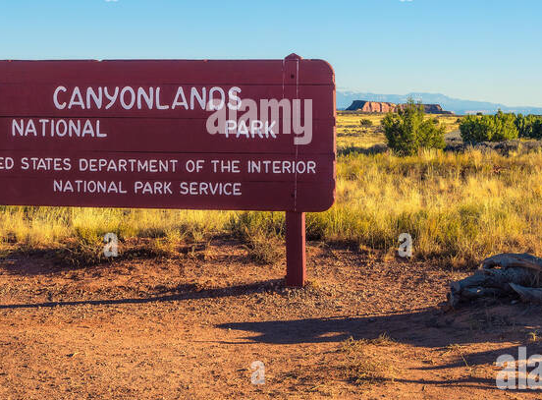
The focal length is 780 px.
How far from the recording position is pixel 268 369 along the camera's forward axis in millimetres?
6020

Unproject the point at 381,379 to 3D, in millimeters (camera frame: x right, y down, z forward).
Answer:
(779, 1266, 5598)

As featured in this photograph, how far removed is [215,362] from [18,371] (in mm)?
1497

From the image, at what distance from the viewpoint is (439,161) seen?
79.6 feet

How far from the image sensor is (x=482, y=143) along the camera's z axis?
1336 inches

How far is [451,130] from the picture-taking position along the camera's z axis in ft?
245

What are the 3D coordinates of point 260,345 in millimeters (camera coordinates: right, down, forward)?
(-91, 1248, 6792)

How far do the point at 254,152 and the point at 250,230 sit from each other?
3.21 m

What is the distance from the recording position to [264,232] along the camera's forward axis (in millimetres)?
11723

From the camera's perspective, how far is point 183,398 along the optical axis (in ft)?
17.2

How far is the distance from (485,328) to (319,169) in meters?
2.57

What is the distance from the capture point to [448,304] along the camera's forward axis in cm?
778

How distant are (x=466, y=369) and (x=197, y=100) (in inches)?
170

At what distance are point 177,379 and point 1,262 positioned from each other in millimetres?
5664

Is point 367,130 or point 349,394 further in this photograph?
point 367,130

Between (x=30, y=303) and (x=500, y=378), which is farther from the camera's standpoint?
(x=30, y=303)

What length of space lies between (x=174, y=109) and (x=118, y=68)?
2.61 ft

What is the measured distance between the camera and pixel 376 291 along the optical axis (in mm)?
8819

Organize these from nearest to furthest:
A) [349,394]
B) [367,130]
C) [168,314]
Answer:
1. [349,394]
2. [168,314]
3. [367,130]

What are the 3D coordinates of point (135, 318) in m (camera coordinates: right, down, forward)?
(-1.35, 1.18, 7.82)

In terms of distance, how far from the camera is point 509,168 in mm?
21696

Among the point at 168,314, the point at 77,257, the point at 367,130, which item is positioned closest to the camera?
the point at 168,314

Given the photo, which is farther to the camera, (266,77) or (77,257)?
(77,257)
